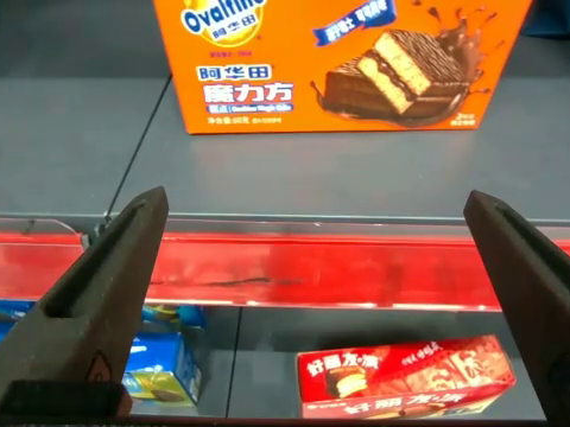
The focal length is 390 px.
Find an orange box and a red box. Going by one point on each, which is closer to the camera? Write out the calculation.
Orange box: at (302, 65), depth ≈ 22.2 cm
Red box: at (431, 378), depth ≈ 45.6 cm
Comparison: 22.2 < 45.6
Answer: orange box
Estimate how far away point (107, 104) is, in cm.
27.7
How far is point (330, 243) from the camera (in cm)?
19.7
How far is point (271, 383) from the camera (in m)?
0.56
